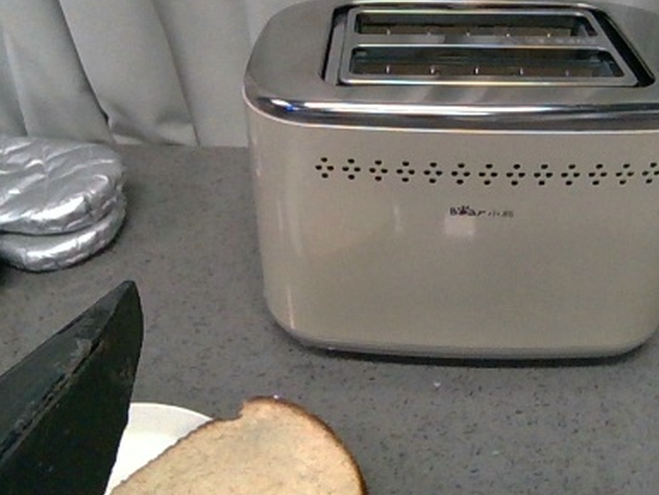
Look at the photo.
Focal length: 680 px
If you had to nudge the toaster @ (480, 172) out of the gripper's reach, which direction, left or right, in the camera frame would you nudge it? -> right
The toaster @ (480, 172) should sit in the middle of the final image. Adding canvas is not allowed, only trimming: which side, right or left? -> left
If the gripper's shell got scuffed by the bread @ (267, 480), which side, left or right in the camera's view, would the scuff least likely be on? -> right
